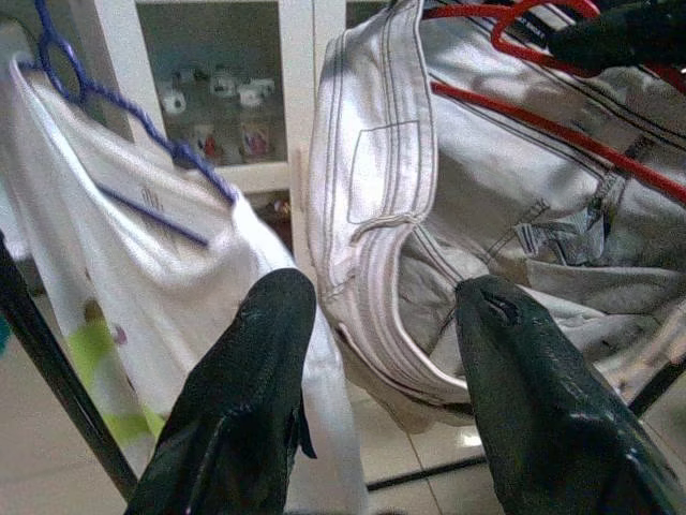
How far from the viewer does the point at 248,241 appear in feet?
0.805

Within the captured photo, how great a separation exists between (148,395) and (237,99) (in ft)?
2.109

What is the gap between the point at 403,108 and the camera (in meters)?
0.296

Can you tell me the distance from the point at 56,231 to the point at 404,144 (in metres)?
0.316

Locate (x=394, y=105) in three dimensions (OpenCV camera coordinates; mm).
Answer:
(33, -104, 299)

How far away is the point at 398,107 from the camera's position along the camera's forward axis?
0.298m

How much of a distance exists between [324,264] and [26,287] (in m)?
0.240

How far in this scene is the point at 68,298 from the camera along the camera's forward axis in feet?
1.481

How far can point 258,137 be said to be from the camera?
924 millimetres

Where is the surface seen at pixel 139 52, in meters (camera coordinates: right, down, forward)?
(-0.357, -0.353, 0.743)

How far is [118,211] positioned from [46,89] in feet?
0.293

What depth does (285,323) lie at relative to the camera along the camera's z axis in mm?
79

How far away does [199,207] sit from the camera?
269 millimetres

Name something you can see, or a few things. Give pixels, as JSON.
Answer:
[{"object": "purple hanger", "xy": [147, 126]}]

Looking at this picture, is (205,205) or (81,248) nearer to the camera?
(205,205)

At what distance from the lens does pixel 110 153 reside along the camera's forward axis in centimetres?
29.2
